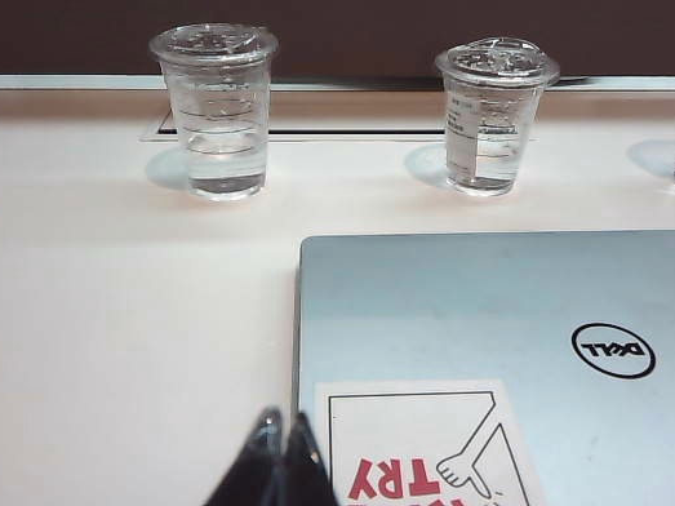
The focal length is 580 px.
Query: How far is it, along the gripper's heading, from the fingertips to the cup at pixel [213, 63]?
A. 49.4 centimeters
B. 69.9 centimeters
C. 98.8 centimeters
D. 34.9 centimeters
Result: D. 34.9 centimeters
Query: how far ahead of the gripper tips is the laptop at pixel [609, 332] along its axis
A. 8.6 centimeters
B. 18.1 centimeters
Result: B. 18.1 centimeters
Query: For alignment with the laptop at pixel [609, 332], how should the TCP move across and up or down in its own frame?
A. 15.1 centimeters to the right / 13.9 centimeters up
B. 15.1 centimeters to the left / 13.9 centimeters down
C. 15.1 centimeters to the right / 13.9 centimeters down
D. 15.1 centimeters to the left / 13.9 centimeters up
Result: C. 15.1 centimeters to the right / 13.9 centimeters down
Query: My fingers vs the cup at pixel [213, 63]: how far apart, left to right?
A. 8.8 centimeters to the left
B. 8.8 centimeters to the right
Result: A. 8.8 centimeters to the left
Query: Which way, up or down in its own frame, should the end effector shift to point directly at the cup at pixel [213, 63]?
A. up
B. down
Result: B. down
